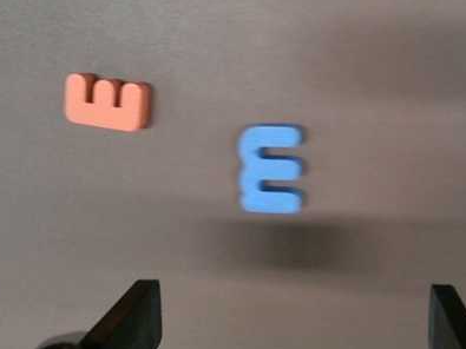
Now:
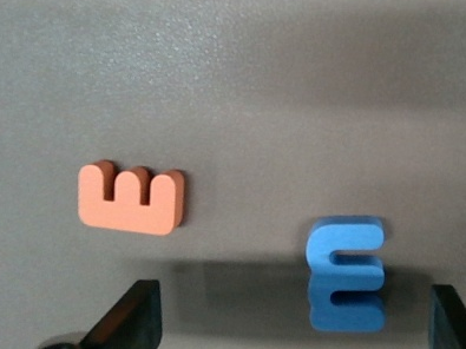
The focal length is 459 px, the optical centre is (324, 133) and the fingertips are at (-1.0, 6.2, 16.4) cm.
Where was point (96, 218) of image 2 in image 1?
[78, 116]
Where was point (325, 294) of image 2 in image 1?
[252, 181]
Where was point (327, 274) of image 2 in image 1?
[254, 165]
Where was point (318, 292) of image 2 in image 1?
[247, 180]
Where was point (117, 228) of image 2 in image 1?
[94, 124]
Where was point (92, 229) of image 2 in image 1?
[75, 124]
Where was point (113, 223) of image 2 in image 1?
[92, 120]
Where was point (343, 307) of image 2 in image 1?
[266, 192]
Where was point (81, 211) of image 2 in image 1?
[67, 110]
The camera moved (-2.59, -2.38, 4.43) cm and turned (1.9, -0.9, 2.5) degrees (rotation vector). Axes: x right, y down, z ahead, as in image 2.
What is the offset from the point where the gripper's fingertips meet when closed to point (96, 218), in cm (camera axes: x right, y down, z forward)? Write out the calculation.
In image 1: (78, 116)
Lens distortion: small
With the camera's turn undone = (78, 116) rotated by (-1.9, 0.9, -2.5) degrees = (87, 142)
Disparity in y = 142 − 218 = -76 px
Pixels from centre = 142 − 133 = 9 px
Depth = (focal length × move down − pixels from centre × move ahead) ÷ disparity = (459 × (-2.38) − 9 × 4.43) ÷ (-76) = (-1092.42 − 39.87) ÷ (-76) = -1132.29 ÷ (-76) = 14.9 cm
Right of the camera = (x − centre x) × depth ÷ focal length = (96 − 324) × 14.9 ÷ 459 = -7.4 cm
Down from the camera = (y − centre y) × depth ÷ focal length = (218 − 133) × 14.9 ÷ 459 = 2.8 cm
From the fingertips = (right, down, depth) − fingertips = (-7.4, 2.8, 14.9) − (-1.0, 6.2, 16.4) = (-6.4, -3.4, -1.5) cm
Between the fingers? no
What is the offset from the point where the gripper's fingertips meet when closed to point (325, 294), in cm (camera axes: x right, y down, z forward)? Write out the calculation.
In image 1: (252, 181)
Lens distortion: small
With the camera's turn undone = (252, 181) rotated by (-1.9, 0.9, -2.5) degrees = (262, 199)
Disparity in y = 199 − 294 = -95 px
Pixels from centre = 199 − 133 = 66 px
Depth = (focal length × move down − pixels from centre × move ahead) ÷ disparity = (459 × (-2.38) − 66 × 4.43) ÷ (-95) = (-1092.42 − 292.38) ÷ (-95) = -1384.8 ÷ (-95) = 14.6 cm
Right of the camera = (x − centre x) × depth ÷ focal length = (325 − 324) × 14.6 ÷ 459 = 0.0 cm
Down from the camera = (y − centre y) × depth ÷ focal length = (294 − 133) × 14.6 ÷ 459 = 5.1 cm
From the fingertips = (right, down, depth) − fingertips = (0.0, 5.1, 14.6) − (-1.0, 6.2, 16.4) = (1.0, -1.1, -1.8) cm
Between the fingers? maybe
